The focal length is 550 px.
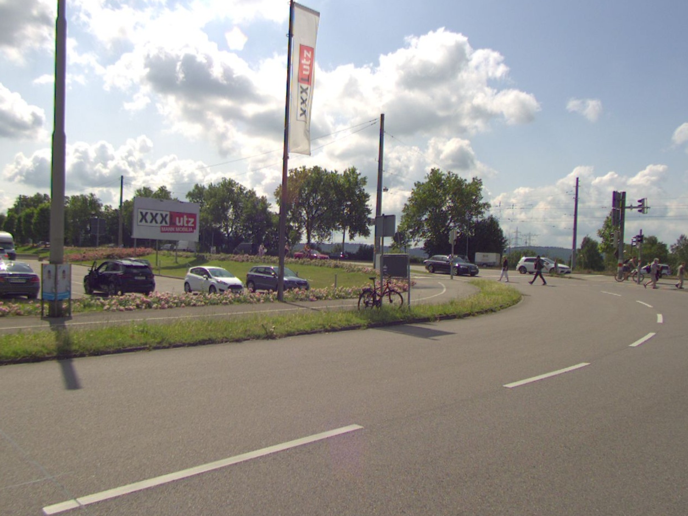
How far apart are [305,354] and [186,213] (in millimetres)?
52855

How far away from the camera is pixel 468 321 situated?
16.0 metres

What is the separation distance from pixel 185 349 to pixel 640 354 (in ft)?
27.0

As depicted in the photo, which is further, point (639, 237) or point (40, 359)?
point (639, 237)

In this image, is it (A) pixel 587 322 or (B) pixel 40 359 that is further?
(A) pixel 587 322

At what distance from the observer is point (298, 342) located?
1090 centimetres

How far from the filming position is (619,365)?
30.4 feet

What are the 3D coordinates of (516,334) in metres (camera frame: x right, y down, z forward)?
(3.93, 1.70, 13.25)

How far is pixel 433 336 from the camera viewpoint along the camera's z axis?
40.5ft

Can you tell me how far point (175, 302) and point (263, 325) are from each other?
5.22m

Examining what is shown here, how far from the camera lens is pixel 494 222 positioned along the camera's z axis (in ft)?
270

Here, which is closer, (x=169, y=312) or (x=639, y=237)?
(x=169, y=312)

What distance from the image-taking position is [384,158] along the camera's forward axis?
143ft

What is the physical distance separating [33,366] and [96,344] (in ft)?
4.54

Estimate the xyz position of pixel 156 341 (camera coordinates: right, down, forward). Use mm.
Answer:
(-3499, 1499, 9776)

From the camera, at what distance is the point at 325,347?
10478 millimetres

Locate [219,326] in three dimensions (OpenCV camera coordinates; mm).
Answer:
(-2652, 1411, 11335)

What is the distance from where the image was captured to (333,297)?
20768mm

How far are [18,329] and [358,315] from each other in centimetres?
830

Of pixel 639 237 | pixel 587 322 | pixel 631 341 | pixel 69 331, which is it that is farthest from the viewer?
pixel 639 237

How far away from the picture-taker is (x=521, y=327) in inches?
573

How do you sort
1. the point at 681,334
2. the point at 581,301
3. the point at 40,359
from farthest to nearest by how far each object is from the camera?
1. the point at 581,301
2. the point at 681,334
3. the point at 40,359

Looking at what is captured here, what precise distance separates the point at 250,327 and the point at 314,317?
2.49 m
